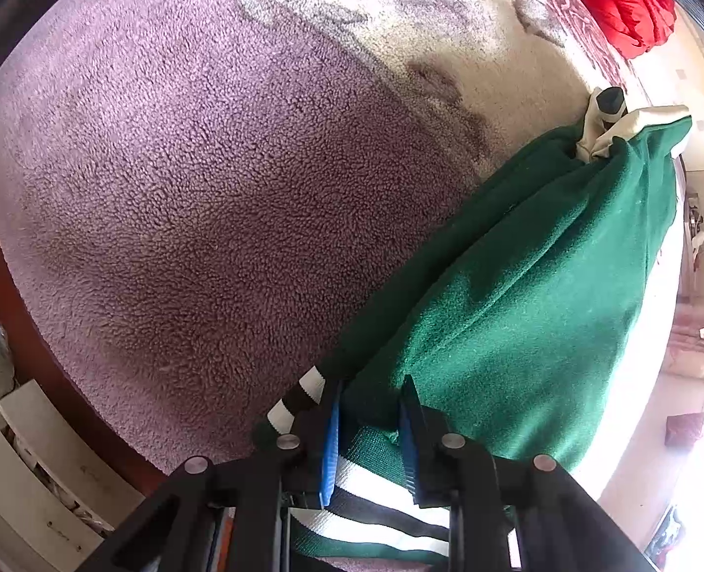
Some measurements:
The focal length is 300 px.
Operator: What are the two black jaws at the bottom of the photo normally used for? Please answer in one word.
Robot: Gripping
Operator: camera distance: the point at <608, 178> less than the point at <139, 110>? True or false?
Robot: False.
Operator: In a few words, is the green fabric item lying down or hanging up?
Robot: Lying down
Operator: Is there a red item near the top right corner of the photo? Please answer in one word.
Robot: Yes
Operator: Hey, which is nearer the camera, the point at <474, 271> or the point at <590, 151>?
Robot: The point at <474, 271>.
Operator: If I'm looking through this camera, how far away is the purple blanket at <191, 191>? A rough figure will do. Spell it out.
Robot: Fourteen centimetres.
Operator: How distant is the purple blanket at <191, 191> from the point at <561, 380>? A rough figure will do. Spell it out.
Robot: Twenty-six centimetres.
